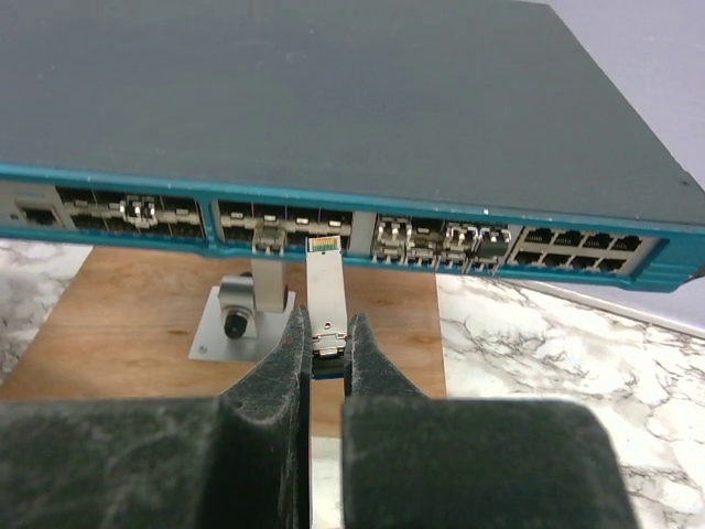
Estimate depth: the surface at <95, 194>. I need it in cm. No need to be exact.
Around 18cm.

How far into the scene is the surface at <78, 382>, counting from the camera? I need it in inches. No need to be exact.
Around 17in.

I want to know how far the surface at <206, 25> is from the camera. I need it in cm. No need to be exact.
Around 27cm.

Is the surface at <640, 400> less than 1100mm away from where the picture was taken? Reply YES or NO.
YES.

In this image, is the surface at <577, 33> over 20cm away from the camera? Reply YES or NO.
YES.

